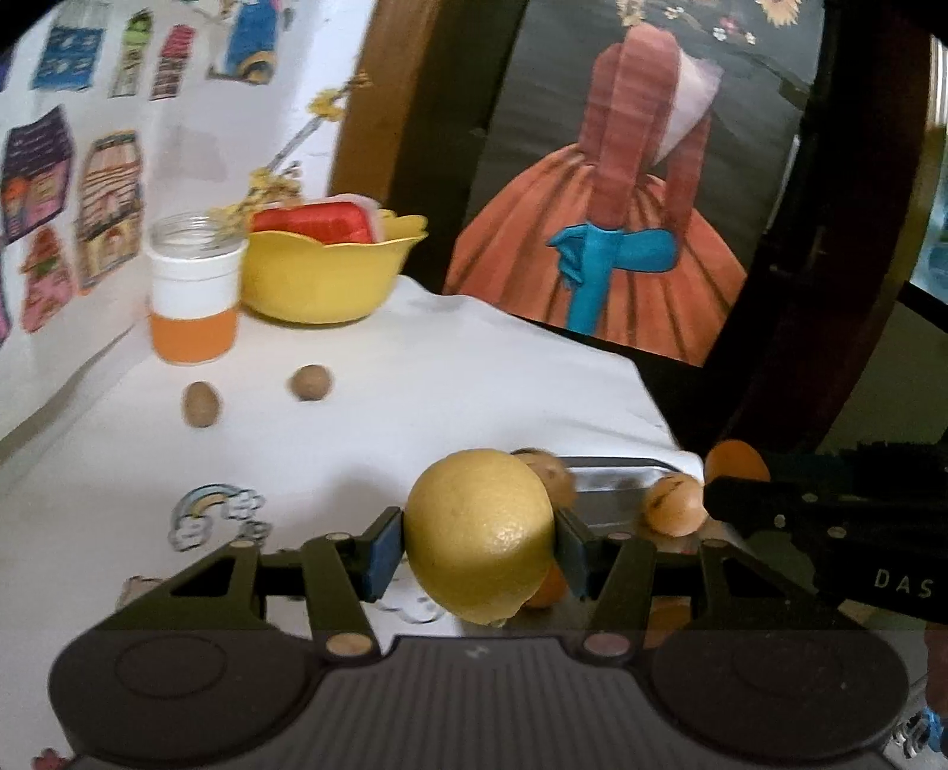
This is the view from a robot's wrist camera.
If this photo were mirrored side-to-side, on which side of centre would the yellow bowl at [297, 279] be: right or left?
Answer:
Right
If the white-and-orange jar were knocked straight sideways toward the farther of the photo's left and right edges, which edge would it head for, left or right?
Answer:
Right
